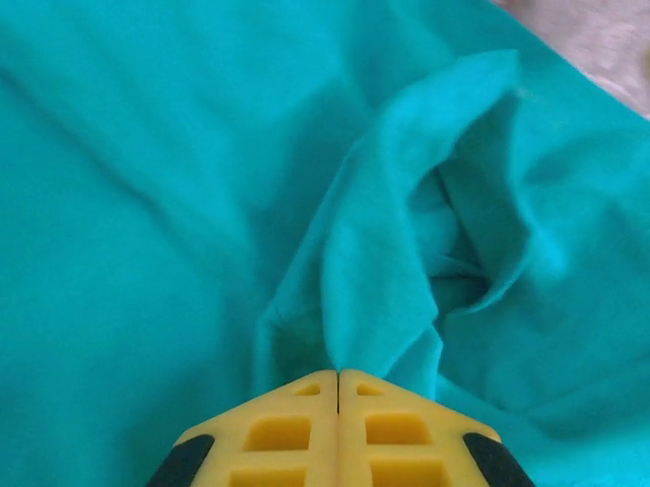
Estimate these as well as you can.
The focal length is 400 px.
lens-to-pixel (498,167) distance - 15.6cm
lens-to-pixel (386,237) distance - 12.0cm
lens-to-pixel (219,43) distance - 15.4cm
